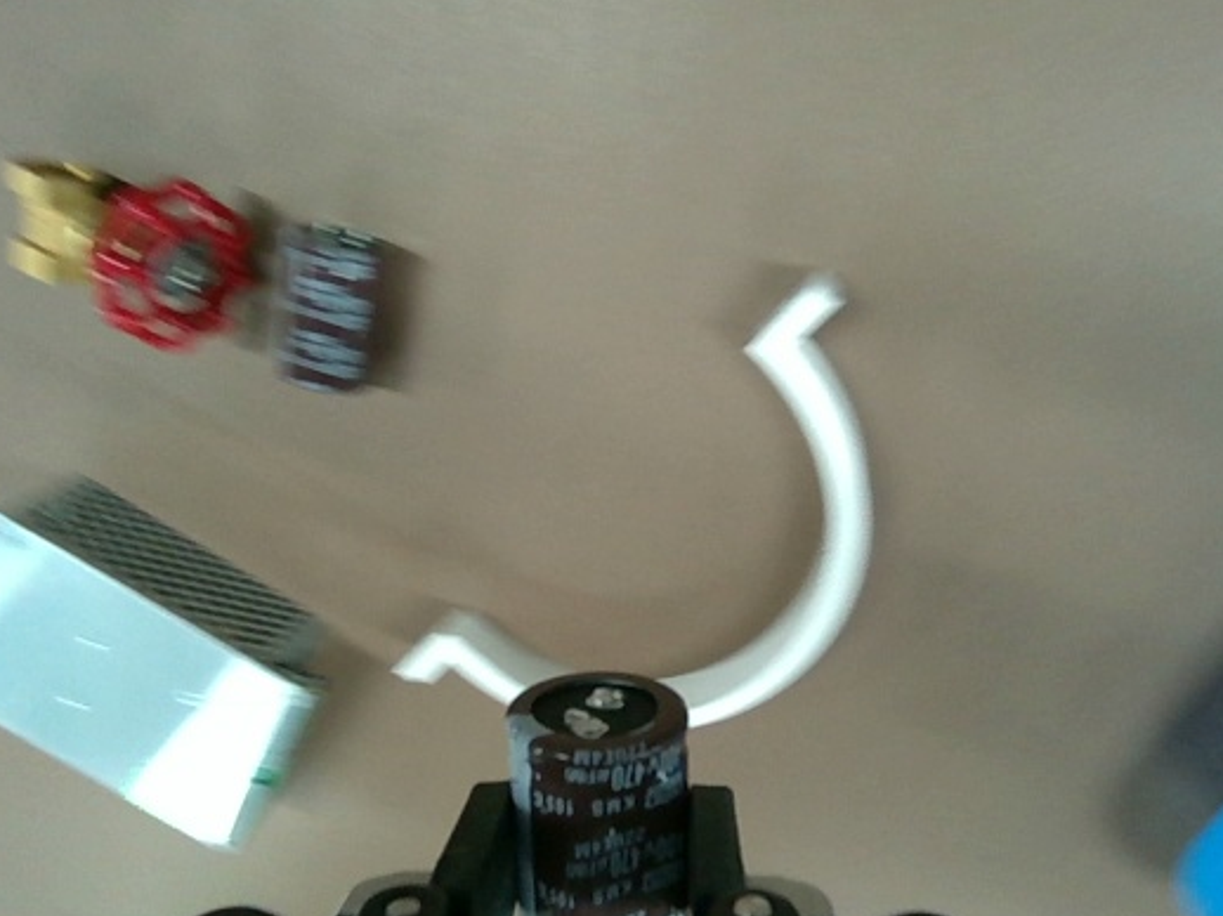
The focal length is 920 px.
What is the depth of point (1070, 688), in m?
0.316
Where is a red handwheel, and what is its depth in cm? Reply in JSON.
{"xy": [168, 246], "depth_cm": 26.5}
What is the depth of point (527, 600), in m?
0.338
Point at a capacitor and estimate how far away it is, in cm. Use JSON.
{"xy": [598, 737], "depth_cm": 14.2}
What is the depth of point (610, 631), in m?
0.337
